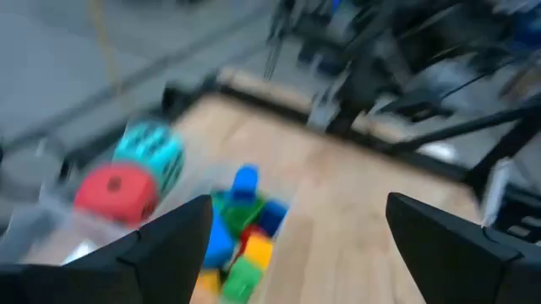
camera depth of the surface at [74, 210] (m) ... 0.309
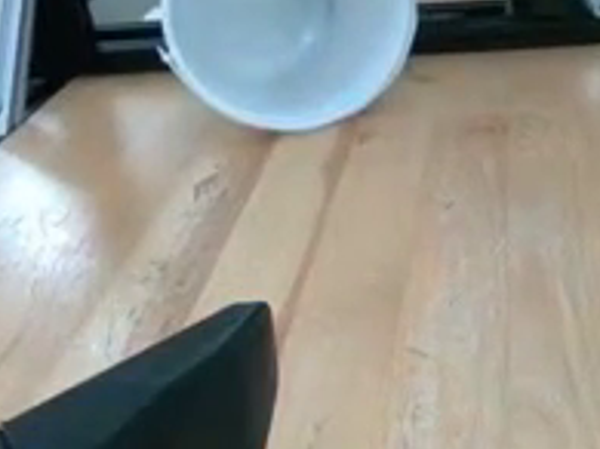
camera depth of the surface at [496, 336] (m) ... 0.372
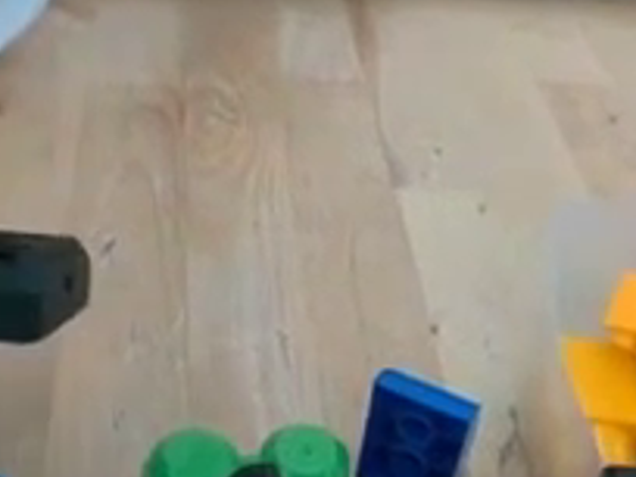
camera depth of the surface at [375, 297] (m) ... 0.398
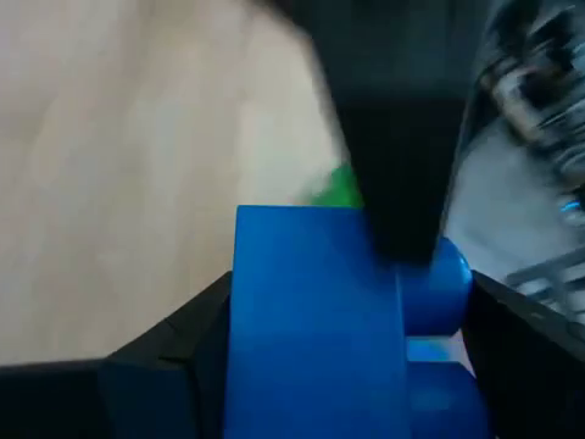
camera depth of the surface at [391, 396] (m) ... 0.072
